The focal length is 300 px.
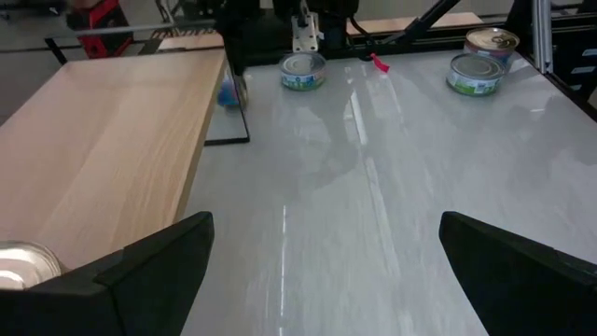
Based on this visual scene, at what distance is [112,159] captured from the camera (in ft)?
0.810

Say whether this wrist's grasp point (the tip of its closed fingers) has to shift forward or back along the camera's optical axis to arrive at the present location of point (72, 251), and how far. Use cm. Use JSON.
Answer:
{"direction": "forward", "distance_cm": 8.3}

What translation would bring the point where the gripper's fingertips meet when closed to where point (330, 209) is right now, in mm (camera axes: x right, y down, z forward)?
(26, 28, 267)

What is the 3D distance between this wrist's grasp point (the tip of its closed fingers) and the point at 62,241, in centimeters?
19.2

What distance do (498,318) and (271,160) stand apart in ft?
1.238

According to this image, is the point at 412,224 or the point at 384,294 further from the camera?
the point at 412,224

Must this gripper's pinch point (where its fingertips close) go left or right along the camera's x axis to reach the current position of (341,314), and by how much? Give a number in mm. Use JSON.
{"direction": "right", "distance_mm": 30}

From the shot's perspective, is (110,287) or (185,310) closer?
(110,287)

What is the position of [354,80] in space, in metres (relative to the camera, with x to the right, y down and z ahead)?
(0.099, -0.170, 0.564)

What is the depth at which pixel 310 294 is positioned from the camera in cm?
30.9

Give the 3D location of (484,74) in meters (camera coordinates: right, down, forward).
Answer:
(0.302, -0.160, 0.493)

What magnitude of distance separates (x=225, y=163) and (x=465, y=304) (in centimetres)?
34.1

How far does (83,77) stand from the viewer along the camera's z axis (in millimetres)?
340

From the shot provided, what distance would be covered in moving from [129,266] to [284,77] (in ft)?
1.712

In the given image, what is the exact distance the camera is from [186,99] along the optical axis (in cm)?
29.6

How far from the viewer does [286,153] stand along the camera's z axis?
1.469 ft

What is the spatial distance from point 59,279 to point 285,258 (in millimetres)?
289

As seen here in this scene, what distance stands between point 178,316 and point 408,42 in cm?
65.5

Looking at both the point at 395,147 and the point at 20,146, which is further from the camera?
the point at 395,147

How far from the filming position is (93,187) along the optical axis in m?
0.228

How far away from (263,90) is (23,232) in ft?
1.404

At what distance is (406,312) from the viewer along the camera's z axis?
0.291 m

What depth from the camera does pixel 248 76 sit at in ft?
1.982

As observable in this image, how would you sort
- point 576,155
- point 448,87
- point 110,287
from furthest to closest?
point 448,87 → point 576,155 → point 110,287

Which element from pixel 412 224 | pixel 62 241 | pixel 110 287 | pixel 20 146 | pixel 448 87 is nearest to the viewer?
pixel 110 287

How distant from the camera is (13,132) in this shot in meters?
0.279

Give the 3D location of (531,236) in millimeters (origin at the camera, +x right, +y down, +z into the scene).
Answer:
(256, 72, 333)
